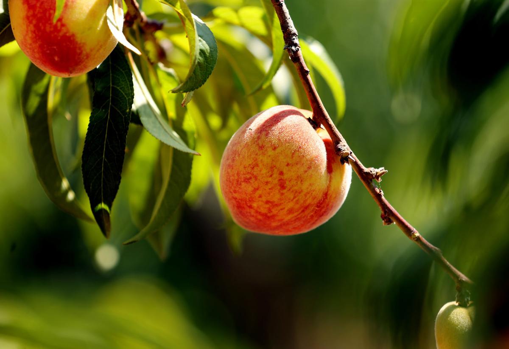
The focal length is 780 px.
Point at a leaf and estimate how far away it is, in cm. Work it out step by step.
Position in the image: (107, 135)
Opposite edges: (102, 233), (118, 45)
Size in pixels = sqrt((118 - 102)**2 + (233 - 45)**2) = 189 px
Actual size ~ 9.5 cm
Depth = focal length * actual size / size in pixels = 780 * 9.5 / 189 = 39.2 cm
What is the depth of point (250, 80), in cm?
50.7
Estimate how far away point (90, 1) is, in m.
0.357
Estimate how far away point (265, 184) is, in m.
0.377
